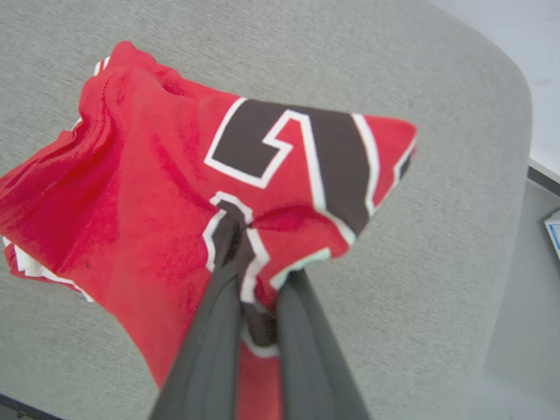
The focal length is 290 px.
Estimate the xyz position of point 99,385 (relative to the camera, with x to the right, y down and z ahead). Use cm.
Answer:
(-13.7, 13.4, 20.2)

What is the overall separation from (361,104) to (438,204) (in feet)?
0.390

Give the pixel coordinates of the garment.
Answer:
(145,192)

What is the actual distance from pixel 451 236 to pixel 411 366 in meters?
0.124

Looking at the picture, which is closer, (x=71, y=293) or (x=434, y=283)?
(x=71, y=293)

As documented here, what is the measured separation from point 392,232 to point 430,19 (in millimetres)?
245

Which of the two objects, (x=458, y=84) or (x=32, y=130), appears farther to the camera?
(x=458, y=84)

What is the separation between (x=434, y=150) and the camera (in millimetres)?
288

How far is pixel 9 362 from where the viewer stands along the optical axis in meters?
0.189

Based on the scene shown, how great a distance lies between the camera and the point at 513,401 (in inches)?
27.84

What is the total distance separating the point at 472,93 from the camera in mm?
317

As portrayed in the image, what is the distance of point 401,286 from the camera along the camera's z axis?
0.859 ft

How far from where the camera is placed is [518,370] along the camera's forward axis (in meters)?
0.718

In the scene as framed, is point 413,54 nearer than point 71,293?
No

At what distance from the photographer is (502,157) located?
318 millimetres

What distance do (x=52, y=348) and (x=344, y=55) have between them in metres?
0.349

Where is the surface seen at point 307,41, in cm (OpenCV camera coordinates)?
(2.5, -15.5, 26.3)

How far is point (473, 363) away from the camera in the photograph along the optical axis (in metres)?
0.277
